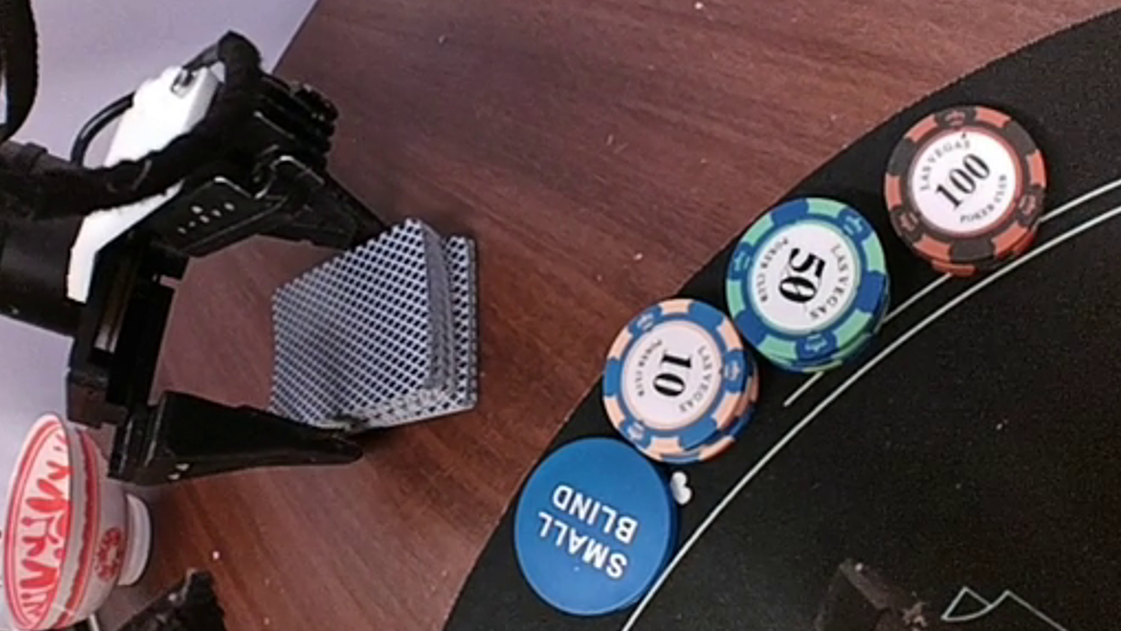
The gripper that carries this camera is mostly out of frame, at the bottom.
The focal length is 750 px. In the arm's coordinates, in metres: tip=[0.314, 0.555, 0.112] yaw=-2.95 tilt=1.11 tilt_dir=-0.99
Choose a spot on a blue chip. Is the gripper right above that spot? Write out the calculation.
Blue chip: pixel (596, 513)
Spot straight below the gripper: (761, 619)
Gap right in the picture ≈ -0.041 m
Gap up in the picture ≈ 0.032 m
Picture right, in the arm's axes = (cos(yaw), sin(yaw)) = (cos(-2.95), sin(-2.95)) = (-0.982, -0.190)
Picture up, in the arm's axes = (-sin(yaw), cos(yaw)) = (0.190, -0.982)
Move = gap right × picture right + gap up × picture up = -0.041 × (-0.982, -0.190) + 0.032 × (0.190, -0.982) = (0.046, -0.024) m
Target = tip + move = (0.314, 0.555) + (0.046, -0.024) = (0.360, 0.531) m
Distance to move = √(0.046² + (-0.024)²) = 0.052 m
Lined up (within 0.02 m)? 0.052 ≥ 0.02, so no
